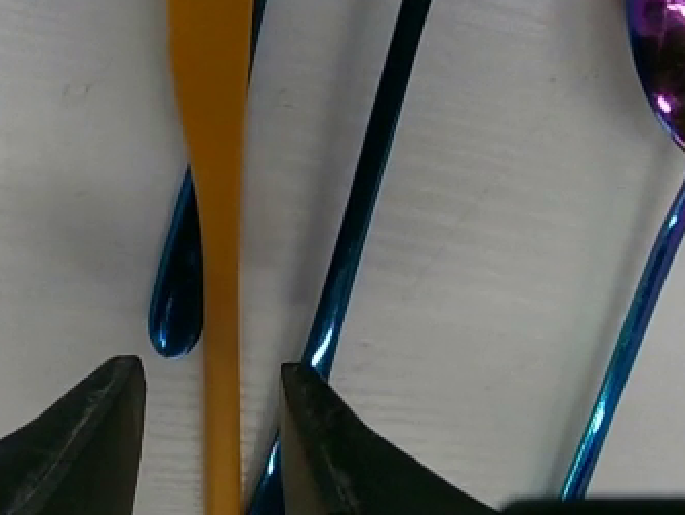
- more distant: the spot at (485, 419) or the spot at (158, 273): spot at (485, 419)
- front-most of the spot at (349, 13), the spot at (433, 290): spot at (349, 13)
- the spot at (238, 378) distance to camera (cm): 16.6
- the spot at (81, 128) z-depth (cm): 13.5
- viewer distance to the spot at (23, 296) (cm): 14.8
